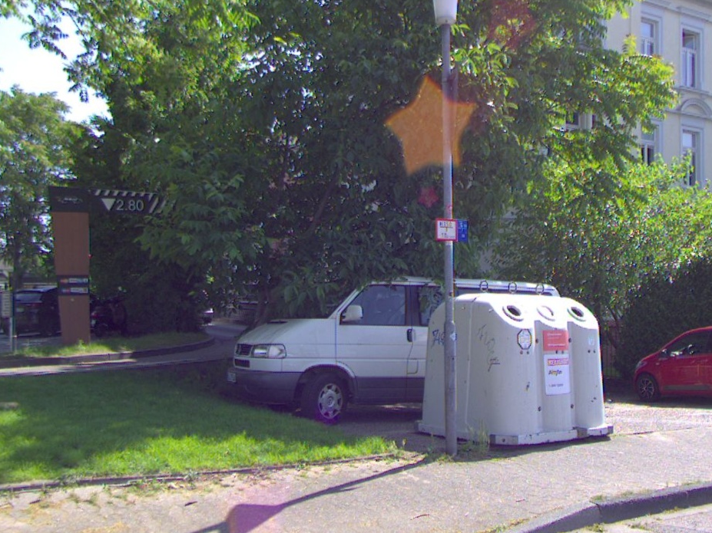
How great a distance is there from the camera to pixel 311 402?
29.4 feet

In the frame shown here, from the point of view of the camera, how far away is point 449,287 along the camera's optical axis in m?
8.21

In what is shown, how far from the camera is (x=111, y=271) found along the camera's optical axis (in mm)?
29970

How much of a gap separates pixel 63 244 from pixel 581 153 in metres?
10.5

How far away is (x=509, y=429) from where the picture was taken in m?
7.31

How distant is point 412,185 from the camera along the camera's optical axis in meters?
10.9

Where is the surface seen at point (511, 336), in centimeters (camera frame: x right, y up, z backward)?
(158, -68, -761)

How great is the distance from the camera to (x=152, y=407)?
24.9 ft

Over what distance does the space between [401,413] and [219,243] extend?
308 cm

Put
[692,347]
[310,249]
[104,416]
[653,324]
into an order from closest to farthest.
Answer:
[104,416]
[310,249]
[692,347]
[653,324]

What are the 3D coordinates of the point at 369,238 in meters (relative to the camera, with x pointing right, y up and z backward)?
(0.17, 0.35, -9.92)

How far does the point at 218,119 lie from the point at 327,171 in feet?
7.12

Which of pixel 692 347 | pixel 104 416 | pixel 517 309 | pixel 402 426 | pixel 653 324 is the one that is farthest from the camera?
pixel 653 324

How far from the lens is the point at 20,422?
6.52 metres

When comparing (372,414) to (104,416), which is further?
(372,414)

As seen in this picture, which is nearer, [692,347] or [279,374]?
[279,374]

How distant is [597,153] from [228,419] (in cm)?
1100

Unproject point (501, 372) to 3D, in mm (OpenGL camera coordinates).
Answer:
(1465, -1027, -7539)

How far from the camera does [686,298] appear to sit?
1649 cm

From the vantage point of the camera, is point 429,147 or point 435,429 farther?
point 429,147

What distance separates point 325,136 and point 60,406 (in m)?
4.59

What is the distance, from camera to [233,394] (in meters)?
9.32

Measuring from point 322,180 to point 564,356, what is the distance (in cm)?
475
